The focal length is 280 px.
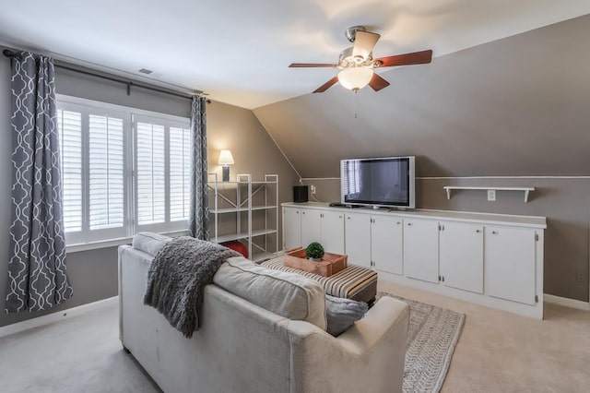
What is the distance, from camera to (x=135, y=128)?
3.25m

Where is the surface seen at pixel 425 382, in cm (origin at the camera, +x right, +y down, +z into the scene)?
(88, 125, 190)

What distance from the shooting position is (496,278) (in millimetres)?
3014

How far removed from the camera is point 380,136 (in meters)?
3.89

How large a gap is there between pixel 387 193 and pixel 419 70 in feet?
5.47

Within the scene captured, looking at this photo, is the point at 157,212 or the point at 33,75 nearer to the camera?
the point at 33,75

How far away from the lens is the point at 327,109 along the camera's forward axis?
384cm

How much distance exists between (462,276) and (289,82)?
118 inches

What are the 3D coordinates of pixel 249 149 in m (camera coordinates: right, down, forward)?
(-0.74, -0.76, 4.59)

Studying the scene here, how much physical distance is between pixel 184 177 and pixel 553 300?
15.0 ft

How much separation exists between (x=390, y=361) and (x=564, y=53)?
2654 millimetres

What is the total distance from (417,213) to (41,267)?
4.03 meters

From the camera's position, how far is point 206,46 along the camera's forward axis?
8.15ft

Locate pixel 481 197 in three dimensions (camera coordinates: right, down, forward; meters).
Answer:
(2.36, 0.02, 3.57)

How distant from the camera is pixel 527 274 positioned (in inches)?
112

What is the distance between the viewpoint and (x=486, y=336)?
8.11 ft

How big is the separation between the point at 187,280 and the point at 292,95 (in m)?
3.03

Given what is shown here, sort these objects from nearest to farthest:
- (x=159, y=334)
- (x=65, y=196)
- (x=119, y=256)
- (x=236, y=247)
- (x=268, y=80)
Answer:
(x=159, y=334), (x=119, y=256), (x=65, y=196), (x=268, y=80), (x=236, y=247)

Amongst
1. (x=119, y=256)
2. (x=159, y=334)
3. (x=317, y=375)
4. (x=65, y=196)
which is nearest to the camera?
(x=317, y=375)

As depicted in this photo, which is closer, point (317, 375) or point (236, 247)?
point (317, 375)

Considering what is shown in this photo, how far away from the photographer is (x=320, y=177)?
5.21 m

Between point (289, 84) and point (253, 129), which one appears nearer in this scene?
point (289, 84)

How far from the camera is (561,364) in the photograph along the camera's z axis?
2.07 meters
